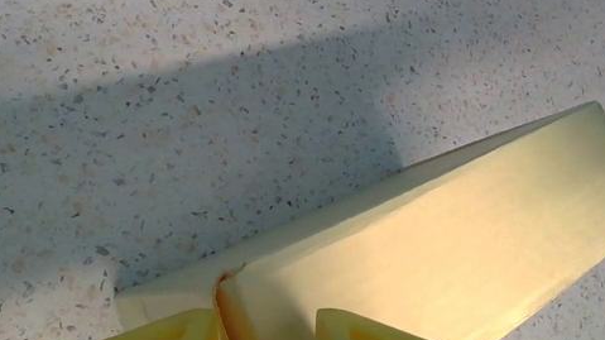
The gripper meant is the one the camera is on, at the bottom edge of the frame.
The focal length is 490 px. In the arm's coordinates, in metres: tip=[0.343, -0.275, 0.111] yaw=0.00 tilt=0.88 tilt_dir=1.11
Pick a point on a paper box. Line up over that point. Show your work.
Paper box: pixel (449, 233)
Going straight down, the gripper lands at: (265, 335)
Error right in the picture: about 0.047 m
Error up in the picture: about 0.022 m
Picture right, in the arm's axes = (cos(yaw), sin(yaw)) = (cos(0.00), sin(0.00)) = (1.000, 0.000)
Picture up, in the arm's axes = (-sin(yaw), cos(yaw)) = (0.000, 1.000)
Move = error right * picture right + error up * picture up = 0.047 * (1.000, 0.000) + 0.022 * (0.000, 1.000) = (0.047, 0.022) m
Target = tip + move = (0.343, -0.275) + (0.047, 0.022) = (0.390, -0.253) m
Distance to move = sqrt(0.047^2 + 0.022^2) = 0.052 m
Lined up before moving (within 0.02 m)? 0.052 >= 0.02, so no
